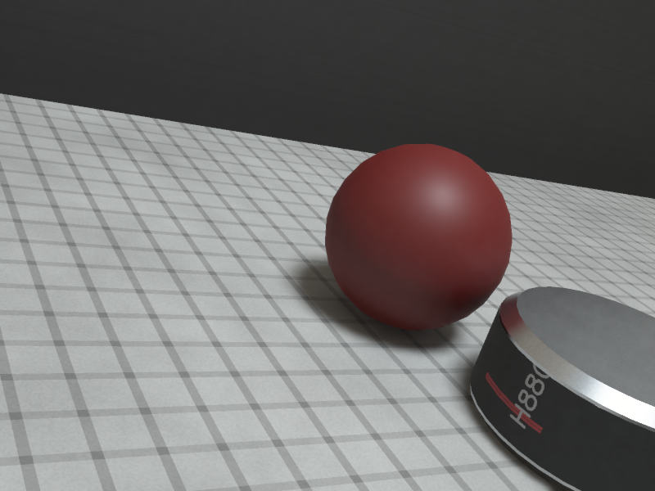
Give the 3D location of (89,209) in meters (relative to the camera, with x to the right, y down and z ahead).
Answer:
(-0.091, -0.014, 0.309)

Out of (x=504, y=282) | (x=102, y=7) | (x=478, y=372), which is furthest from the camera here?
(x=102, y=7)

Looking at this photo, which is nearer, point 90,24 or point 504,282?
point 504,282

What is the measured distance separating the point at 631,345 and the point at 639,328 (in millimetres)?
19

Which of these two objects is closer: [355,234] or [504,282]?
[355,234]

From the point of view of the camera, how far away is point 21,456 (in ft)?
0.580

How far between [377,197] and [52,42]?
32.1cm

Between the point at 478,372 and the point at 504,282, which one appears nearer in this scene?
the point at 478,372

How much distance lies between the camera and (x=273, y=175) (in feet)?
1.375

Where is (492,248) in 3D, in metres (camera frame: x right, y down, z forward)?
(0.054, 0.001, 0.265)

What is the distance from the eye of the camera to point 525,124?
2.330 feet

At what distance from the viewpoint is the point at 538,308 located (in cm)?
25.6

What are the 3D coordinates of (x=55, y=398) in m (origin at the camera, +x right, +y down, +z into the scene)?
(-0.067, 0.038, 0.199)

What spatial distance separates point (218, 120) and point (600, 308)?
36.4cm

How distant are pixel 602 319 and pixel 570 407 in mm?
54

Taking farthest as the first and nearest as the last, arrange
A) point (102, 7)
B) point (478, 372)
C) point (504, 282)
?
point (102, 7), point (504, 282), point (478, 372)

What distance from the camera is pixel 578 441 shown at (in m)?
0.220

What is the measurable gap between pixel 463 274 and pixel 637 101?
1.891ft

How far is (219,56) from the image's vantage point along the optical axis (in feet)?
1.814

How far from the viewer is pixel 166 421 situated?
20.4cm

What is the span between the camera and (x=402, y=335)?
29.1 centimetres

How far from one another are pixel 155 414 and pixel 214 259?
0.104m

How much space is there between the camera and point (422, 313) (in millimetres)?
269
